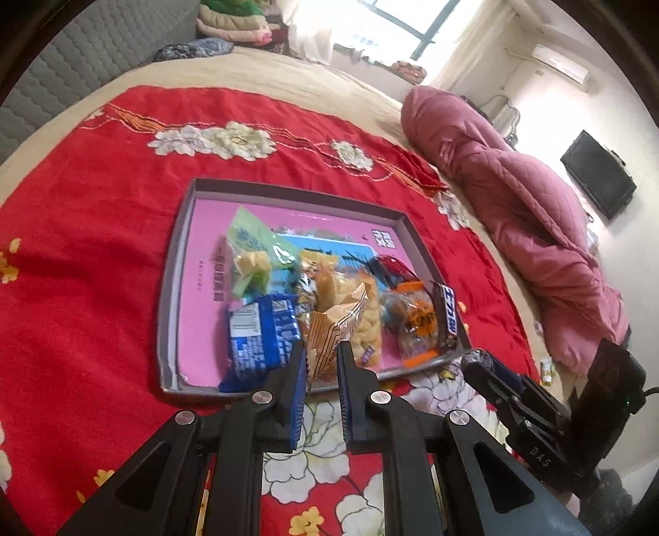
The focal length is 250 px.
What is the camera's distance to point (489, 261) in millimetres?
462

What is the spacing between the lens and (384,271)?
1.019 feet

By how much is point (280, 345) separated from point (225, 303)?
69 millimetres

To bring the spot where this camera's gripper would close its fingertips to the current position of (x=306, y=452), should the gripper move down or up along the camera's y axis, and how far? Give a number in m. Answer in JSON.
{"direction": "down", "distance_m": 0.094}

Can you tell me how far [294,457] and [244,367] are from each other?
0.080m

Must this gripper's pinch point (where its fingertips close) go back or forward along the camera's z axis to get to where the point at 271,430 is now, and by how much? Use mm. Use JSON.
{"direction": "back", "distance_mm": 63}

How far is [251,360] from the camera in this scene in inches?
6.28

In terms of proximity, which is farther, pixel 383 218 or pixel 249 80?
pixel 249 80

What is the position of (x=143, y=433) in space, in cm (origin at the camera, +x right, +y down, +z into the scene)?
(-11.9, 9.9, 11.3)

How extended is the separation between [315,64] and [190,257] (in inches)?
65.94

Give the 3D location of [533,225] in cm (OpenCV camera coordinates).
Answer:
(59.7, -16.3, 53.0)

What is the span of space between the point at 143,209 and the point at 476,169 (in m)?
0.818

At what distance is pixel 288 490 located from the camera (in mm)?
137

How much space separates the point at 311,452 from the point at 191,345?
0.123 m

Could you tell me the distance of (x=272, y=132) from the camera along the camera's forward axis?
397mm

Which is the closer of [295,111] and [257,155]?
[257,155]

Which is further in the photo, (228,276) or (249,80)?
(249,80)

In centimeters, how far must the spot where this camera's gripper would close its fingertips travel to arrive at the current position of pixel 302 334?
6.5

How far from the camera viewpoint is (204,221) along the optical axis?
0.800 ft

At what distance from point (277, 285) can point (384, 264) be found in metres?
0.128

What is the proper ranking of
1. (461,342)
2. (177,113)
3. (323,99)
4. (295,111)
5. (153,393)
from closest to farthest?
(153,393), (461,342), (177,113), (295,111), (323,99)

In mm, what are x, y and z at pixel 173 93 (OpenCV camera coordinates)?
(-324, -405, 360)

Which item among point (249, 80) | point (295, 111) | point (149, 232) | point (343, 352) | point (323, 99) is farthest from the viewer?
point (323, 99)

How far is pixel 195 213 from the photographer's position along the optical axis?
24.4cm

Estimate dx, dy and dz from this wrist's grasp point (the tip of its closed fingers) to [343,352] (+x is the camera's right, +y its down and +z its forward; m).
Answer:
(0.009, -0.005, -0.023)

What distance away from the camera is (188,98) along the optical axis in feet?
1.212

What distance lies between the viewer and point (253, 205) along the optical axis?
28.6 cm
